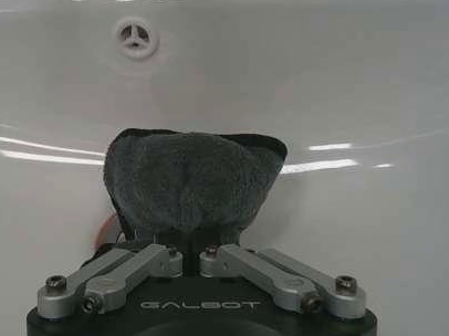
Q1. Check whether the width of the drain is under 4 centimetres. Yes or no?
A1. yes

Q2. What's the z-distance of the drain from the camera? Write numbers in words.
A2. twenty-seven centimetres

